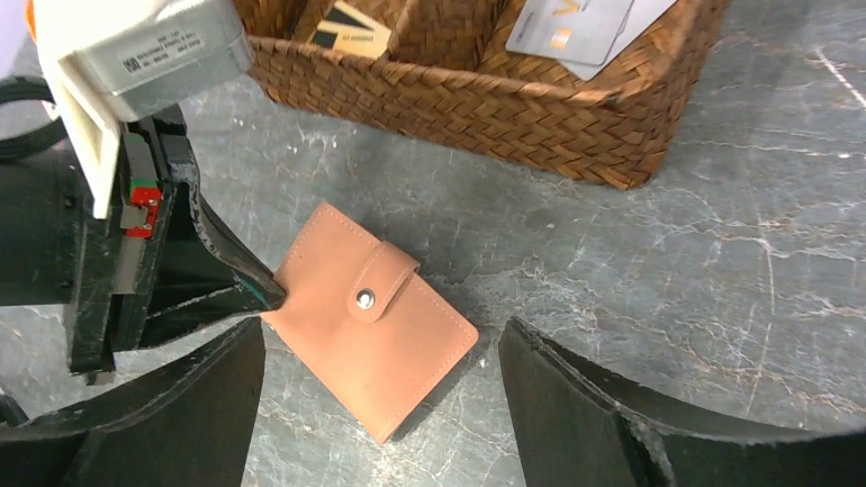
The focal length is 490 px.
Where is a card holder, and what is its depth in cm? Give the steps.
Position in the image: (363, 321)
Opposite edges: (295, 243), (431, 388)
Span in the image = sqrt((431 - 295)^2 + (388 - 243)^2) = 199 px
Actual span ≈ 10.4 cm
Depth = focal length * actual span / span in the image = 490 * 10.4 / 199 = 25.6 cm
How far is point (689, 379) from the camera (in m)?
0.200
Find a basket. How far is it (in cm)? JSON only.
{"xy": [463, 95], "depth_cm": 20.1}
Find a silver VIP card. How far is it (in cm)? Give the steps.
Position in the image: (566, 28)
Opposite edges: (512, 32), (618, 32)
Span in the image = 618 - 512 = 106 px
Actual span ≈ 5.3 cm
Depth = focal length * actual span / span in the image = 490 * 5.3 / 106 = 24.5 cm
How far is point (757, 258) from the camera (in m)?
0.198
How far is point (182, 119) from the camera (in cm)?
17.5
